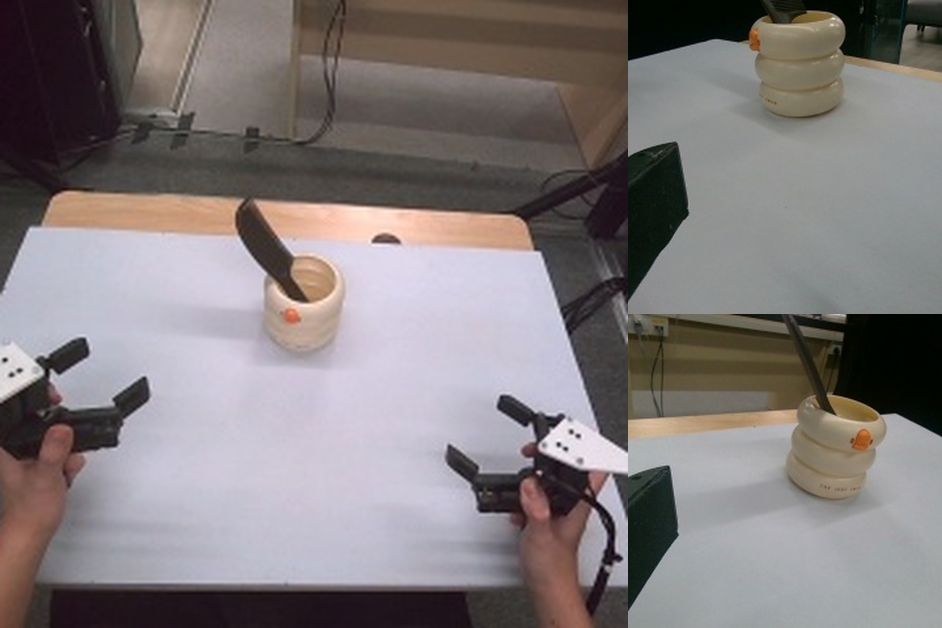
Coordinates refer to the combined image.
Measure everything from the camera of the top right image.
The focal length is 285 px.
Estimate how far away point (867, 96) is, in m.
0.37
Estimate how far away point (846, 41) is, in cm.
153.9
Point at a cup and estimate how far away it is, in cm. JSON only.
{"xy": [800, 61], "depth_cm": 28.9}
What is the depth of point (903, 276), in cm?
16.1
